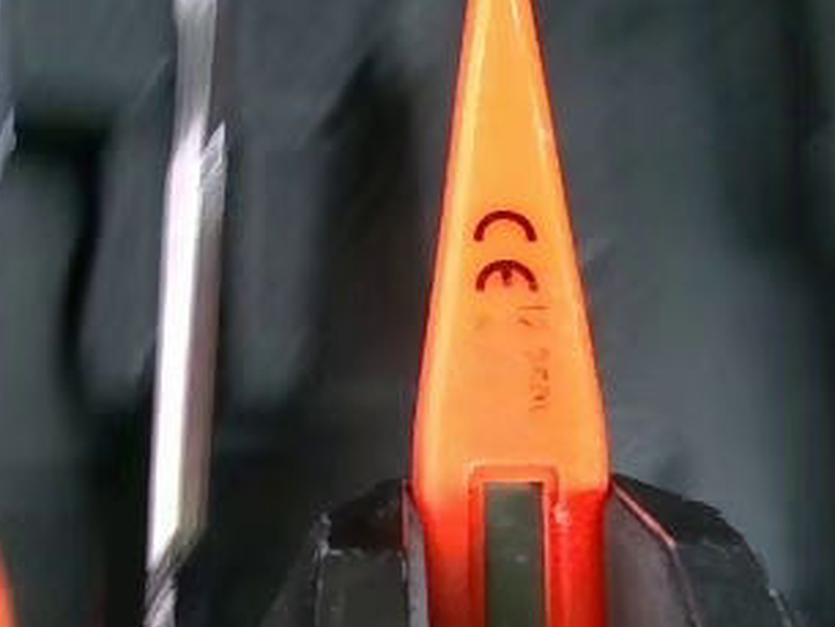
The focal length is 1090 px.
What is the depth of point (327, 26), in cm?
12.1
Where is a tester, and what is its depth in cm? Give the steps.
Location: (507, 488)
Edges: (413, 452), (605, 447)
Span in the image = sqrt((605 - 413)^2 + (452 - 447)^2) = 192 px
Real span: about 1.6 cm
Depth = focal length * real span / span in the image = 1090 * 1.6 / 192 = 9.1 cm
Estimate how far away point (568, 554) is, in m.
0.089
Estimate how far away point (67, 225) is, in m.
0.114
